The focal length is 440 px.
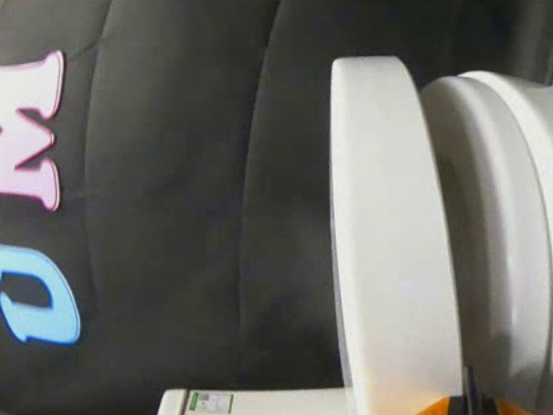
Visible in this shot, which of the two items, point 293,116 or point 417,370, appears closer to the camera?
point 417,370

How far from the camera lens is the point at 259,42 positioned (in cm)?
79.5

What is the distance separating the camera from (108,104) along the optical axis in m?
0.845

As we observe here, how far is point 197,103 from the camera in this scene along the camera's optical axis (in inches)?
32.87

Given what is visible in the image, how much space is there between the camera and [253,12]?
777mm

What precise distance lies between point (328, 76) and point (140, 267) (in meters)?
0.599

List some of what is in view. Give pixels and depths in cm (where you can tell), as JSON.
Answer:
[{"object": "black cloth wall", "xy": [209, 127], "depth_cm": 84.7}, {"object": "flat white lid", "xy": [396, 247]}]

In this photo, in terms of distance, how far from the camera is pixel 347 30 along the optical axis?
779 millimetres

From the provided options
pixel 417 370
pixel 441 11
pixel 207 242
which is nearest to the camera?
pixel 417 370

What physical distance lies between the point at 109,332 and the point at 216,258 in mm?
387

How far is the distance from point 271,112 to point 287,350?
61.1cm

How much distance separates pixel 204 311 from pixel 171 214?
0.852 ft

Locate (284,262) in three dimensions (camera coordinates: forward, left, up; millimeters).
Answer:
(930, -14, -130)

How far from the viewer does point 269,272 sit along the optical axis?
0.940m

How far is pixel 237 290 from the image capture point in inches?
37.62

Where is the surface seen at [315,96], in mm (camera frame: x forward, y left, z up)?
(822, -62, 240)

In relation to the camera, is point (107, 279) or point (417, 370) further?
point (107, 279)

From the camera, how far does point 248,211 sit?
2.940 feet
